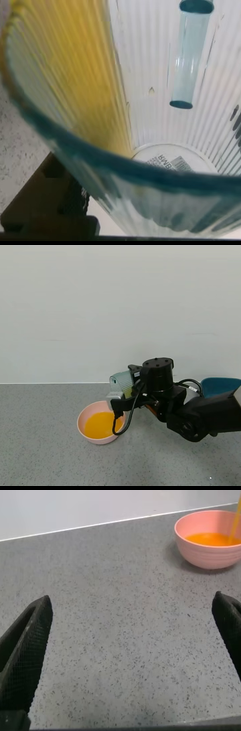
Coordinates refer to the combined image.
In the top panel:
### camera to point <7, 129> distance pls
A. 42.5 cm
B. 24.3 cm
B

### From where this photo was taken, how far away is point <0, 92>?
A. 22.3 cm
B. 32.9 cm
A

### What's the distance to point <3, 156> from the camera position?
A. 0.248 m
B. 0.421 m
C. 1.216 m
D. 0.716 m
A

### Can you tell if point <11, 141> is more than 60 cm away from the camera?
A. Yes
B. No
B

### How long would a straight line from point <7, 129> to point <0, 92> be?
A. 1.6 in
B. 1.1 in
A

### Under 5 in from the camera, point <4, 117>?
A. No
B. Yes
A

